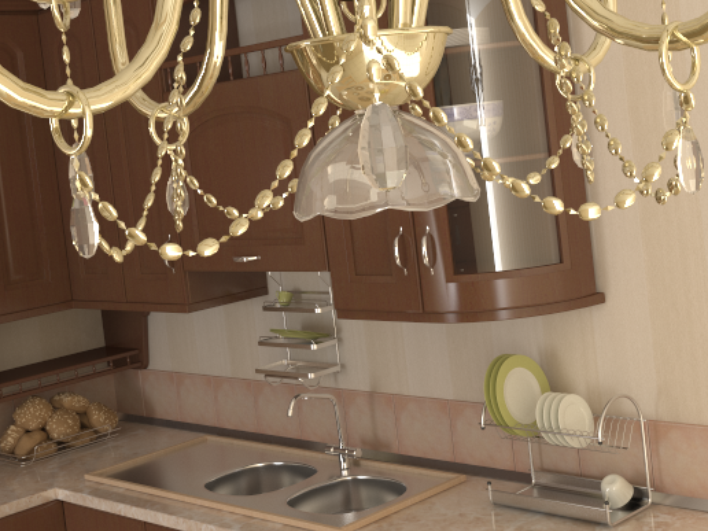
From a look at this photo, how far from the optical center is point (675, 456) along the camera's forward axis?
2.75 m

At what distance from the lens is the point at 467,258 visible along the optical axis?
276 cm

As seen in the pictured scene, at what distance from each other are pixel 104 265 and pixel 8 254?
29cm

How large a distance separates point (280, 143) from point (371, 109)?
264 centimetres

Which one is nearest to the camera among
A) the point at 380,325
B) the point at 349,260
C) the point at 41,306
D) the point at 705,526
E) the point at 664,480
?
the point at 705,526

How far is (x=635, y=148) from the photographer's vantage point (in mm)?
2702

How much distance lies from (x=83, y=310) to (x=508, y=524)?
2.03m

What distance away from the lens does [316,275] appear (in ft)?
11.6

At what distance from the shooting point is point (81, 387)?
428 cm

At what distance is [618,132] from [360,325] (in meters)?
1.03

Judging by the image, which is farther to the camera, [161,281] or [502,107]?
[161,281]

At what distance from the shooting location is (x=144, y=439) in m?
4.01

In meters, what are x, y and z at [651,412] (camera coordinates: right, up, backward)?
(0.68, -0.33, -2.79)

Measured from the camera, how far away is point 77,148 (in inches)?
20.2

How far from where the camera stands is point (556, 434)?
2733 mm

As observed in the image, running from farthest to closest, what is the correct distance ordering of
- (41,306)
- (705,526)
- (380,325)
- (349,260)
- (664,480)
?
(41,306)
(380,325)
(349,260)
(664,480)
(705,526)

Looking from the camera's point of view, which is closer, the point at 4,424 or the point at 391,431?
the point at 391,431

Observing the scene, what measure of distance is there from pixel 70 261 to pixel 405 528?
159cm

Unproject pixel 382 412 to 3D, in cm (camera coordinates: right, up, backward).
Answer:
(8, -40, -341)

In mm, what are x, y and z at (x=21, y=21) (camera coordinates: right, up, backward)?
(-1037, 762, -3777)

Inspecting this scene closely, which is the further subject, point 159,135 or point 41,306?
point 41,306

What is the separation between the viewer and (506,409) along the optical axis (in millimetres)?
2848

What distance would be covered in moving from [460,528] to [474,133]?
890 mm
